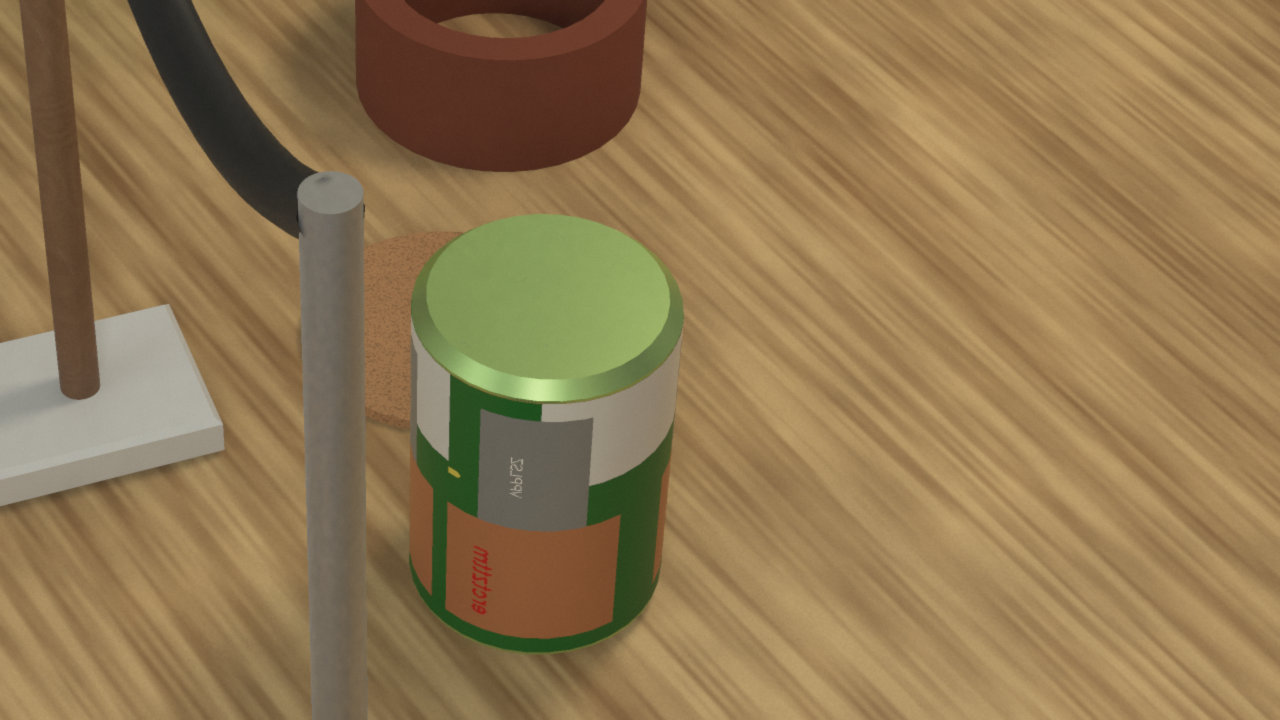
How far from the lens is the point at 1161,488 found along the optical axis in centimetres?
93.0

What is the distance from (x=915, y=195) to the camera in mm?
1023

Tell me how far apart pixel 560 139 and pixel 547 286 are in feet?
0.676

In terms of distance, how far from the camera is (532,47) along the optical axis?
39.06 inches

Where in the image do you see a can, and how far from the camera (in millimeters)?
(541, 431), 799 millimeters

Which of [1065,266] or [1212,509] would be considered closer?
[1212,509]

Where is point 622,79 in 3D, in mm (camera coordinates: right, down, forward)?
(-6, -95, 1022)

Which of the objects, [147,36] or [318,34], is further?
[318,34]

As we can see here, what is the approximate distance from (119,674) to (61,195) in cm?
13.6

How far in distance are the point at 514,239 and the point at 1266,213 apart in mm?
317

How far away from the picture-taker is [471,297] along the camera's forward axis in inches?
31.99

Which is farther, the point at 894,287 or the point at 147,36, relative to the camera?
the point at 894,287

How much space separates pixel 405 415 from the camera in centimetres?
92.8

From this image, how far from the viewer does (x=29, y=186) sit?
1001 mm

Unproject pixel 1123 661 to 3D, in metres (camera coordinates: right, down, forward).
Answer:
(0.141, 0.088, 0.878)

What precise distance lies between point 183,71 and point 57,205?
22.5 cm

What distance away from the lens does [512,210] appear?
3.300ft

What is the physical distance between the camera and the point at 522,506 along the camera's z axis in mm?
820
